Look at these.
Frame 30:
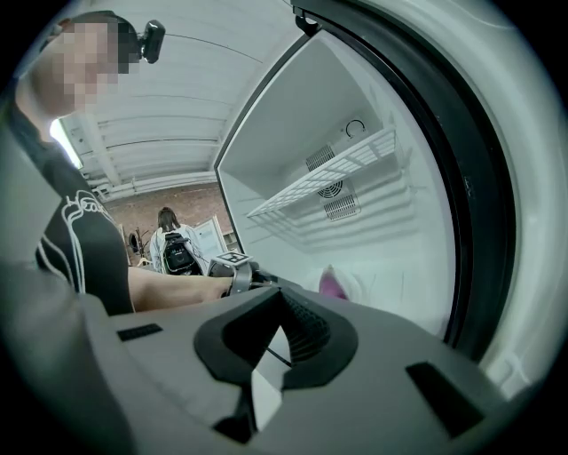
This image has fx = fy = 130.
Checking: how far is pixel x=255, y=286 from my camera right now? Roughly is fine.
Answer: 9 inches
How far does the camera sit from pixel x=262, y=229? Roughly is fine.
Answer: 15 inches
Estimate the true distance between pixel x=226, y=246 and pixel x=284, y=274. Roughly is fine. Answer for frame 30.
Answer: 66 inches
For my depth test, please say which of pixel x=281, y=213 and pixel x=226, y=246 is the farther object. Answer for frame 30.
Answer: Pixel x=226, y=246
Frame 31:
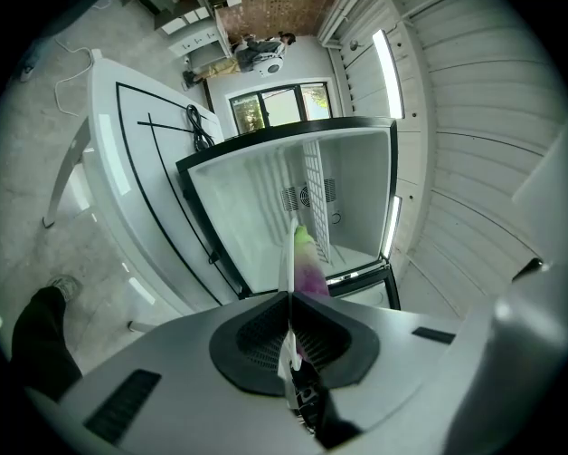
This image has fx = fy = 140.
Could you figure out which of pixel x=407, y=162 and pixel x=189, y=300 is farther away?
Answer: Pixel x=407, y=162
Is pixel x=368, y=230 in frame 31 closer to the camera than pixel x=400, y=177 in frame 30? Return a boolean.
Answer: False
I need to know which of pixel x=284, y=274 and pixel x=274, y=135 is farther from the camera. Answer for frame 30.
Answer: Pixel x=284, y=274
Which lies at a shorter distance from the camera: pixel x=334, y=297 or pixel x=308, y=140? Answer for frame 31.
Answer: Pixel x=308, y=140
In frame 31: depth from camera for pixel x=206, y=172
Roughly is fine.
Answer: 10 inches
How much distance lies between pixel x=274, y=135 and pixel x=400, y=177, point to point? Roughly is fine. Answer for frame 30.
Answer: 12 inches
